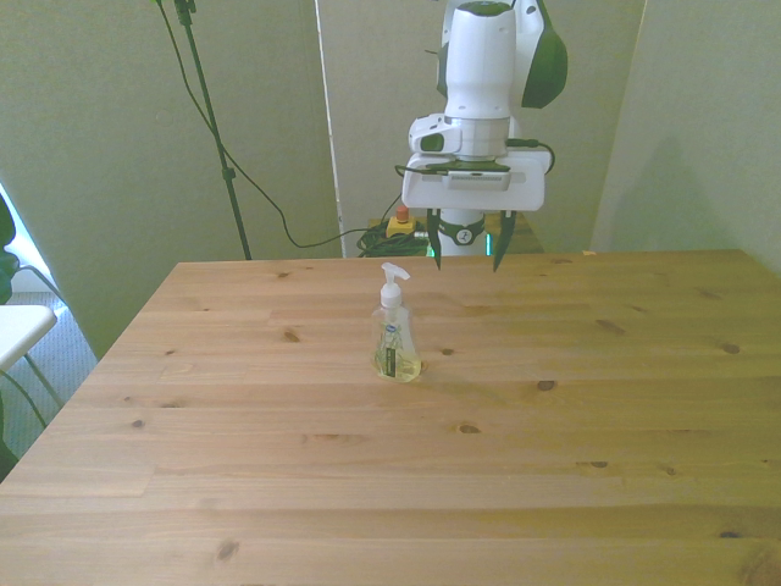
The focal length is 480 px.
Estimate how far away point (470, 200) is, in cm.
67.1
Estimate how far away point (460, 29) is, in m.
0.570
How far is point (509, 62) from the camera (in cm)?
57.7
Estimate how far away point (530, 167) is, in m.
0.642
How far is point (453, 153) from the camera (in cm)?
62.6
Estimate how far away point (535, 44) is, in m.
0.641
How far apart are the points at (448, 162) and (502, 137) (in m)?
0.075
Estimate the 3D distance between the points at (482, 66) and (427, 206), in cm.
19.6
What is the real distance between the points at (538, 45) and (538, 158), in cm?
15.0
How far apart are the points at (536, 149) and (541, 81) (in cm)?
9.3
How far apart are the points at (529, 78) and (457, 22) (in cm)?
13.5
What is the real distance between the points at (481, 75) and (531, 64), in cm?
11.2
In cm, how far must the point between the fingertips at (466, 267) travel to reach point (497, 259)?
4.9
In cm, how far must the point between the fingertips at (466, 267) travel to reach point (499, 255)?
5.4
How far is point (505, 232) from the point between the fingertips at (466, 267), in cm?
8.2
